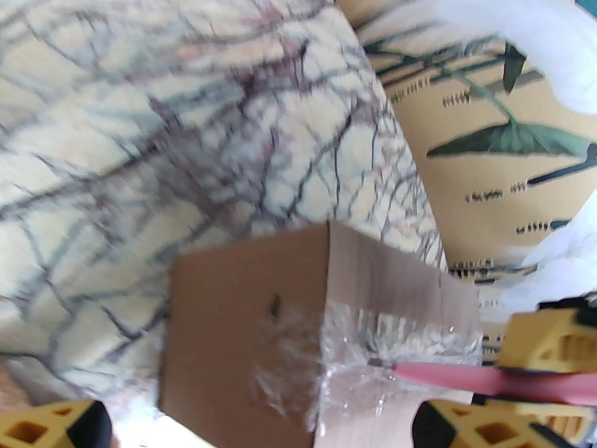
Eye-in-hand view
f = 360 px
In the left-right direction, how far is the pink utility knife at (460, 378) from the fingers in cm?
Measured sideways from the fingers, the position of the pink utility knife at (460, 378) is 8.9cm to the right.
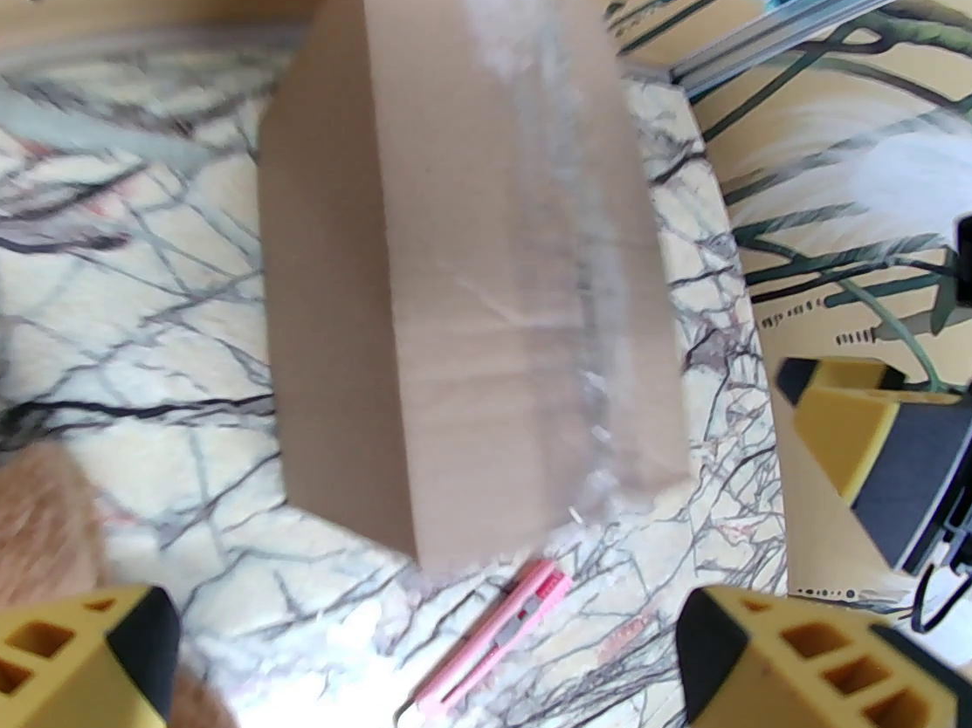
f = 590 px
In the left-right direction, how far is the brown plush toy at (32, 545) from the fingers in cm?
Measured sideways from the fingers, the position of the brown plush toy at (32, 545) is 12.1cm to the left.
